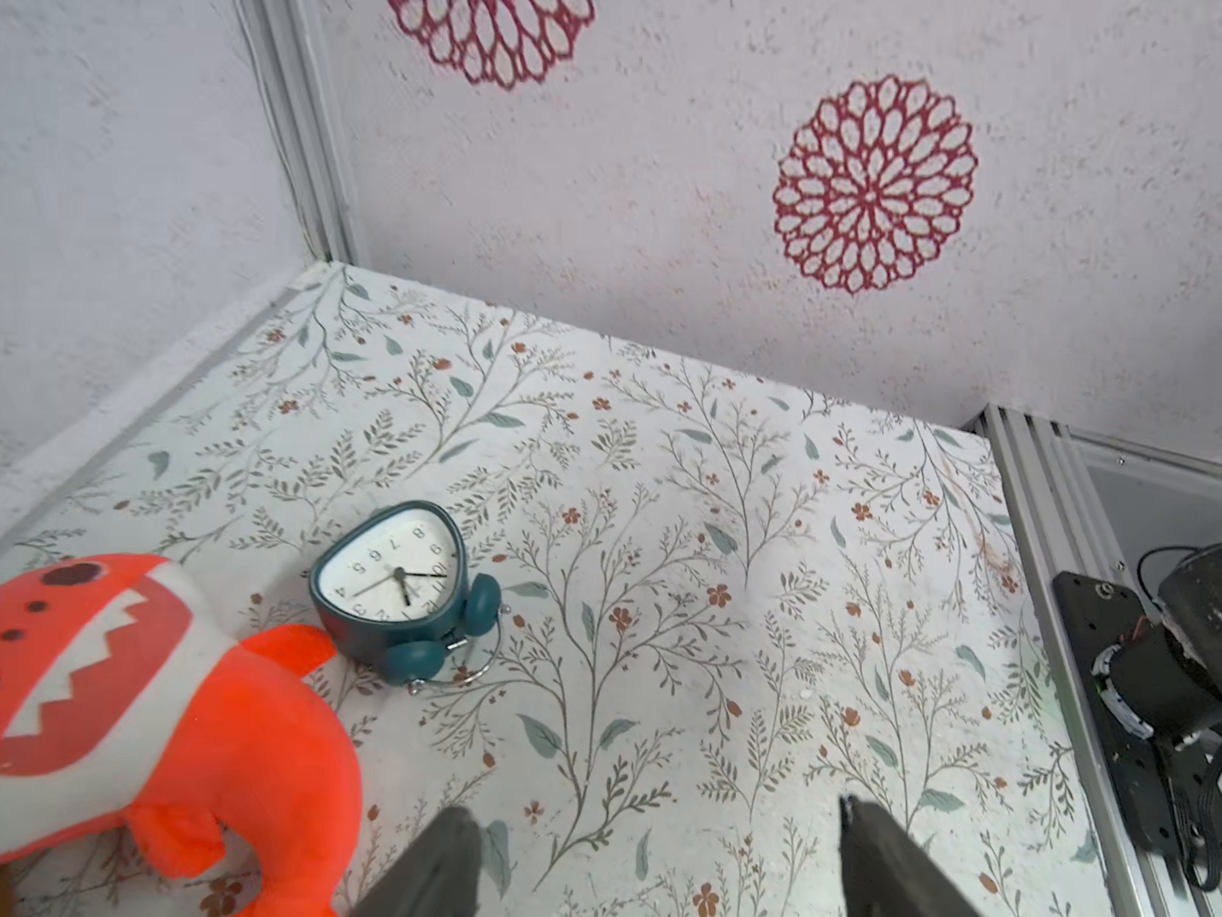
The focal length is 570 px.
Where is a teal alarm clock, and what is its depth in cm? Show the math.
Location: (403, 607)
Opposite edges: (355, 527), (447, 657)
Size in pixels = √((447 − 355)² + (657 − 527)²) = 159 px
Physical size ≈ 9.1 cm
Distance = focal length × physical size ÷ size in pixels = 570 × 9.1 ÷ 159 = 32.6 cm
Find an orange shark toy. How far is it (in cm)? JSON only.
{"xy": [85, 714], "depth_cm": 22.7}
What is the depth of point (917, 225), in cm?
51.9
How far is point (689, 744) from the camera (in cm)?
34.8
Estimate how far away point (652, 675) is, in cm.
37.1
